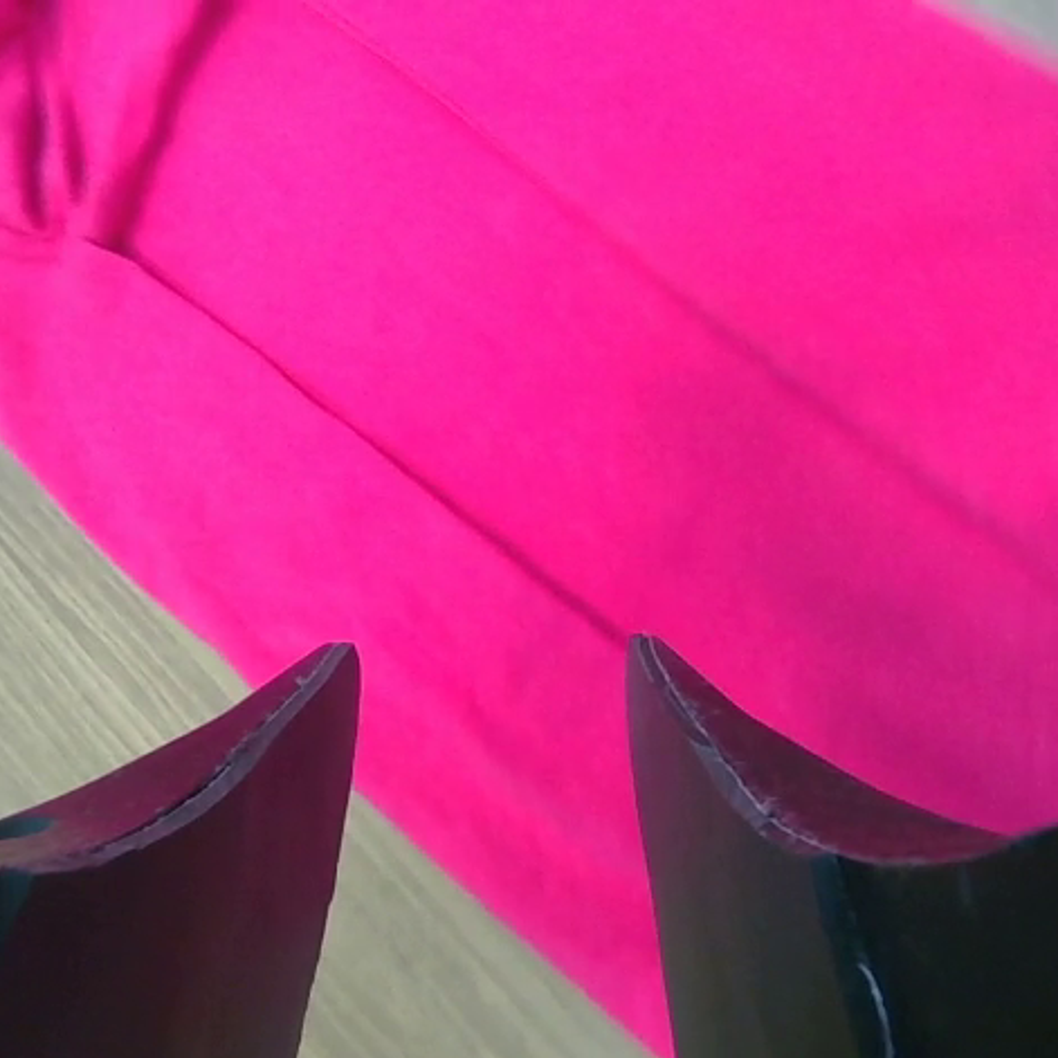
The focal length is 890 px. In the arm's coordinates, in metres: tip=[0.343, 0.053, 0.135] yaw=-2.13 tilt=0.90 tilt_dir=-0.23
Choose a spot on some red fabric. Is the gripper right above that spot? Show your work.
Red fabric: at (488, 338)
Going straight down, the gripper lands at: (646, 601)
Gap right in the image: about -0.046 m
Gap up in the image: about 0.075 m
Image right, in the arm's axes = (cos(yaw), sin(yaw)) = (cos(-2.13), sin(-2.13)) = (-0.531, -0.848)
Image up, in the arm's axes = (-sin(yaw), cos(yaw)) = (0.848, -0.531)
Move = gap right * image right + gap up * image up = -0.046 * (-0.531, -0.848) + 0.075 * (0.848, -0.531) = (0.088, -0.001) m
New position = tip + move = (0.343, 0.053) + (0.088, -0.001) = (0.431, 0.052) m
Distance to move = sqrt(0.088^2 + (-0.001)^2) = 0.088 m
Lined up (within 0.02 m)? 0.088 >= 0.02, so no
